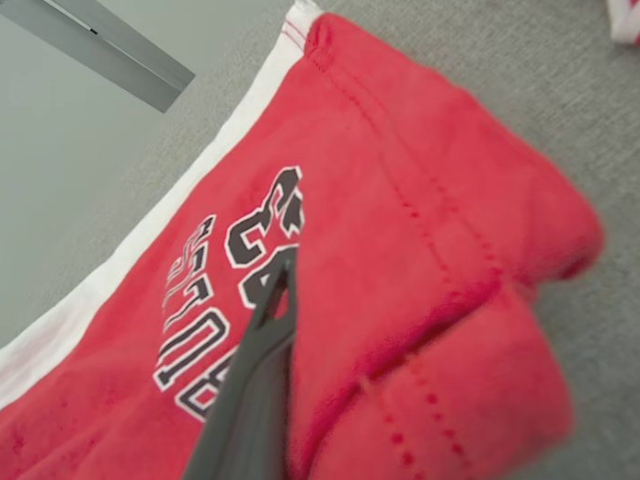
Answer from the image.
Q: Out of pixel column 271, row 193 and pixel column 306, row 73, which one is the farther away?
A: Pixel column 306, row 73 is farther.
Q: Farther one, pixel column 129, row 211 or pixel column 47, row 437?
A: Farther: pixel column 129, row 211
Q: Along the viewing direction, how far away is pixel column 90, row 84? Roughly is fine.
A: I'd estimate 0.55 metres.
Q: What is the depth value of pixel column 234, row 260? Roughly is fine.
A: That's 0.12 metres.
